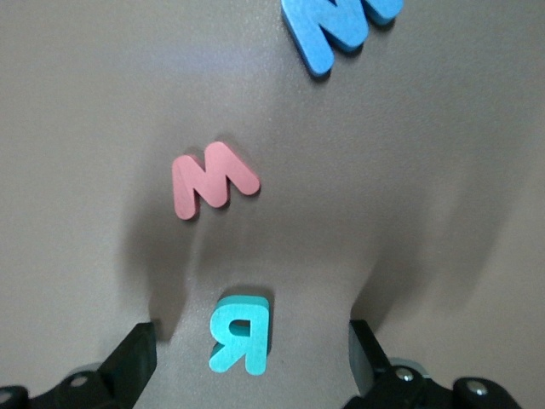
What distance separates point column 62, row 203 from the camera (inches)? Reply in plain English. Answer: The range from the camera to point column 62, row 203 is 5.5 in.
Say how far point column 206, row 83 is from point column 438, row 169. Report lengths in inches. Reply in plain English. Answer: Going straight from point column 206, row 83 to point column 438, row 169 covers 3.9 in.
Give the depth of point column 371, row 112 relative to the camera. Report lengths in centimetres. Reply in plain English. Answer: The depth of point column 371, row 112 is 12.9 cm.
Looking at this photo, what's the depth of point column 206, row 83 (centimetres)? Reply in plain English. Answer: In this image, the depth of point column 206, row 83 is roughly 12.9 cm.
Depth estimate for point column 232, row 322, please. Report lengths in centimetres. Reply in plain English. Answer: In camera coordinates, point column 232, row 322 has a depth of 14.6 cm.
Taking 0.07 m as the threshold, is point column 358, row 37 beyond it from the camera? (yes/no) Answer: Yes
